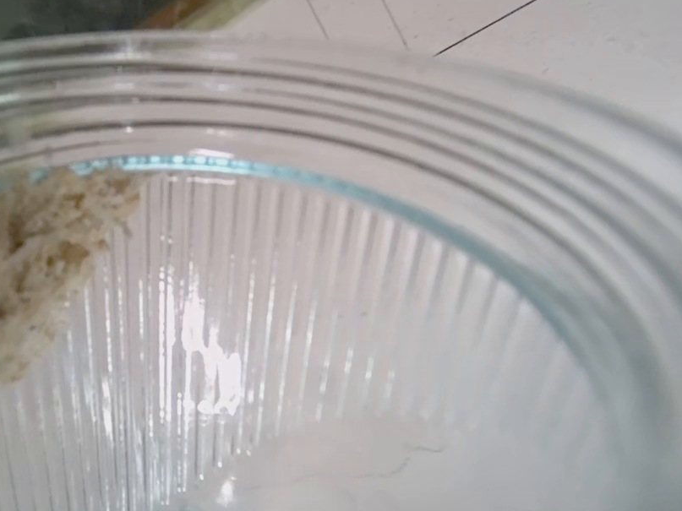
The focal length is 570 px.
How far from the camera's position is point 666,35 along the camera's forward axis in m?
0.351

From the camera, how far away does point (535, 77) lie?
0.373 m

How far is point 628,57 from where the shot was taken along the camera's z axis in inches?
14.22

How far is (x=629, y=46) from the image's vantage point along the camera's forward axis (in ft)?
1.174
